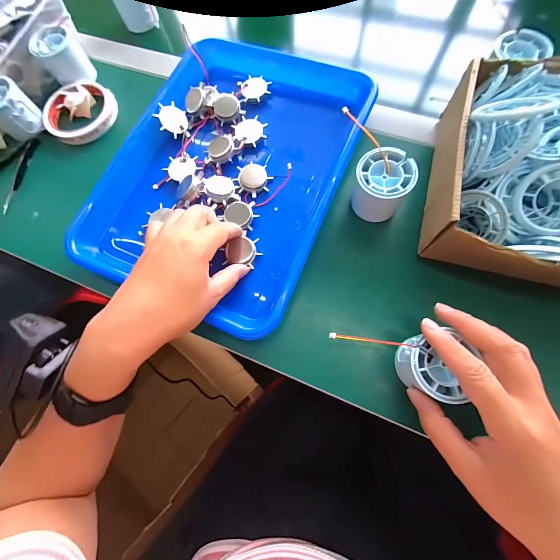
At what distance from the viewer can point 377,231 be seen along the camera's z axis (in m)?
0.315

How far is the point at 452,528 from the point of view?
30.0 cm

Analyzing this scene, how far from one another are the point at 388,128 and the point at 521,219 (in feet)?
0.695

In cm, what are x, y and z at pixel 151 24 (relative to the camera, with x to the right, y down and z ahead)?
(-18.9, -37.8, 41.8)

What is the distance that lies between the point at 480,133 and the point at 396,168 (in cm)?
6.9

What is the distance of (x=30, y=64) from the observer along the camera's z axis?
14.78 inches

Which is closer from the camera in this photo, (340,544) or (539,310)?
(539,310)

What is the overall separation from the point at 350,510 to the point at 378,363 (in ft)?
0.706

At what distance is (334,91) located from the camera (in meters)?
0.353

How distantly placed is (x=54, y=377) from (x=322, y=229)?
0.896 feet

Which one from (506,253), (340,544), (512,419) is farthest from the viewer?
(340,544)

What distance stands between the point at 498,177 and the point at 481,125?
4.7 cm

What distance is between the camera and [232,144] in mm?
328

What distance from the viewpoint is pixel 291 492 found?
382 mm

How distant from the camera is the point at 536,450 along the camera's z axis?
16.6 cm

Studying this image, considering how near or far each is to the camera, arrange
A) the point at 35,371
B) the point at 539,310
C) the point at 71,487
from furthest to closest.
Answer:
the point at 539,310
the point at 71,487
the point at 35,371

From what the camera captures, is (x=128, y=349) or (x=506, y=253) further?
(x=506, y=253)

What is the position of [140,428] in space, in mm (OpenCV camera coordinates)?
(-456, 483, 922)

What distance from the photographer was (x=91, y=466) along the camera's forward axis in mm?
269

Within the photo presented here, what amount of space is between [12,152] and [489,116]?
54.6 centimetres

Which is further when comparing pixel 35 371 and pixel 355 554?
pixel 355 554

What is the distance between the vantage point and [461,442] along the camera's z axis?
202mm

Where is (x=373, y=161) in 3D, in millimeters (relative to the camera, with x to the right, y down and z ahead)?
(92, -115, 276)
